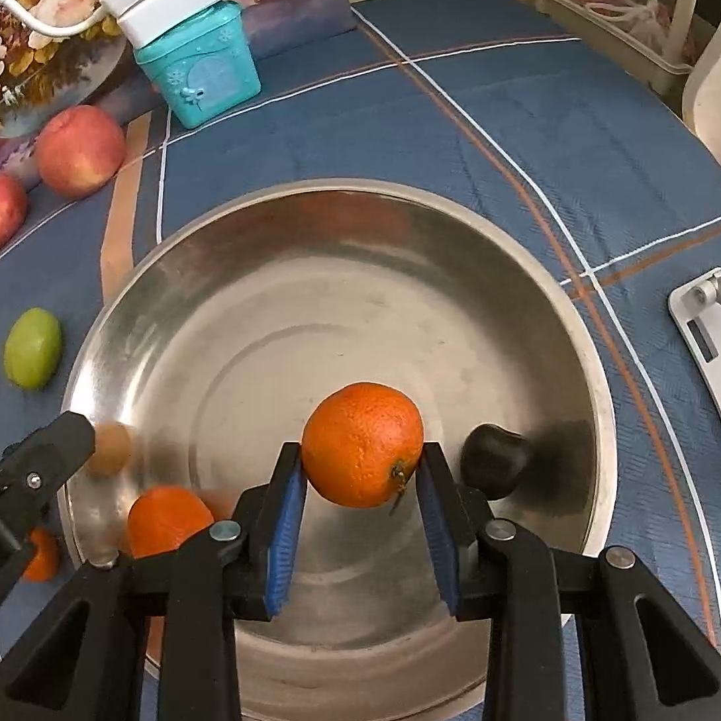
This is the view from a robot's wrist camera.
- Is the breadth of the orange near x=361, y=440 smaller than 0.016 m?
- No.
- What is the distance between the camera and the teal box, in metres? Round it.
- 0.21 m.
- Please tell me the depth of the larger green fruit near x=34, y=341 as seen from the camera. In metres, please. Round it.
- 0.18 m.
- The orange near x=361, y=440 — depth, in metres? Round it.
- 0.10 m.
